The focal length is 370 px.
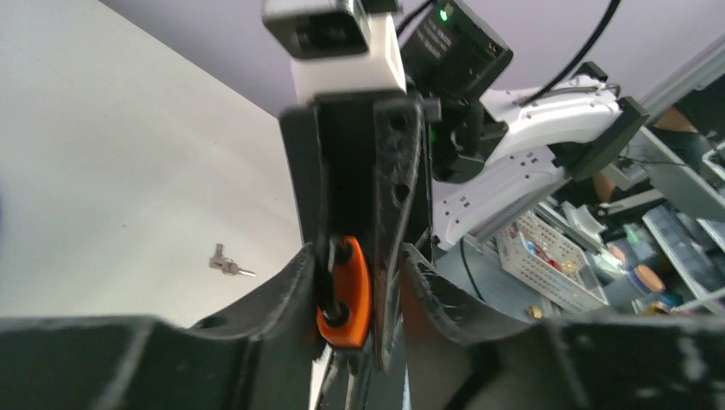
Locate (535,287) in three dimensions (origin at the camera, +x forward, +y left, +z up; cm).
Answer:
(92.5, -43.3, -20.5)

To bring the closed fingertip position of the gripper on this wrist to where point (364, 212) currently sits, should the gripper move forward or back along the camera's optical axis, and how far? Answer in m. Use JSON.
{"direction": "forward", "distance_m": 0.051}

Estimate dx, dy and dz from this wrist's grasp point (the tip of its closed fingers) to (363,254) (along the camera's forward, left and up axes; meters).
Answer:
(0.029, -0.001, -0.005)

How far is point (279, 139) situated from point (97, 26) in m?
0.363

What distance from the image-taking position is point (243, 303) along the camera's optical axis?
0.085 metres

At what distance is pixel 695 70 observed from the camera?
63.2cm

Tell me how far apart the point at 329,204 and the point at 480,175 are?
0.371m

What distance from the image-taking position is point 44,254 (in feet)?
1.256

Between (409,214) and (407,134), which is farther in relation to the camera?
(409,214)

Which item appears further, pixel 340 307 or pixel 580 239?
pixel 580 239

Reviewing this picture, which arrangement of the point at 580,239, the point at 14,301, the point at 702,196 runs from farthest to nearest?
the point at 580,239 > the point at 702,196 > the point at 14,301

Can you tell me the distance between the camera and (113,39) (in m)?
0.642

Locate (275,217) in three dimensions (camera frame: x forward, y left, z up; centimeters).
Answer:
(59.5, 14.3, -1.8)

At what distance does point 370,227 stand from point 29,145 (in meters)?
0.488

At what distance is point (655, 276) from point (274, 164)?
4295 millimetres

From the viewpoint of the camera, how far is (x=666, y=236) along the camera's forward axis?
398.0 centimetres

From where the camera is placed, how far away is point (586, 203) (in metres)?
1.348

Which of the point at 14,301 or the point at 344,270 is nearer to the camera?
the point at 344,270

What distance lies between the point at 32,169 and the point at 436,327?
0.547 meters

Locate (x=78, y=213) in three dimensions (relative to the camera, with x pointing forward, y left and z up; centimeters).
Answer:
(42.7, 33.6, -0.8)

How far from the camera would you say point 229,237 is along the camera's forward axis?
523 millimetres

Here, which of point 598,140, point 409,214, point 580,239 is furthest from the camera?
point 580,239

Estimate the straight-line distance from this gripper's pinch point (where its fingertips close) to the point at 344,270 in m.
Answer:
0.021

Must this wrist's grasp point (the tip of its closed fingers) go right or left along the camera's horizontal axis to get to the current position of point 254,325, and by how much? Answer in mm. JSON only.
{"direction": "left", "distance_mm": 20}

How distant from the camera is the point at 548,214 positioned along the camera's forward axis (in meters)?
1.270

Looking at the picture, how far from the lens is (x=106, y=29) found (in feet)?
2.125

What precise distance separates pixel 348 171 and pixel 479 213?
0.366 m
